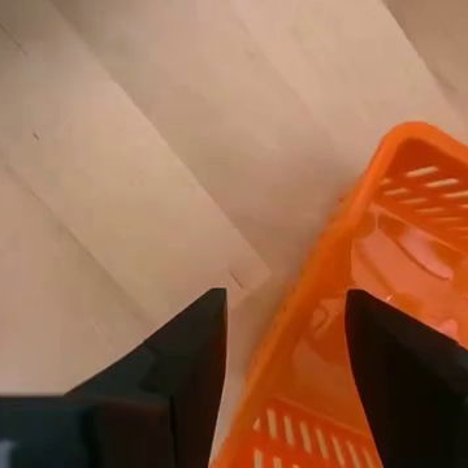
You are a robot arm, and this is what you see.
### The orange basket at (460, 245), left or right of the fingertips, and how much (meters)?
right 0.070

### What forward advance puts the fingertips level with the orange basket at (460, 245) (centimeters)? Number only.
5.3

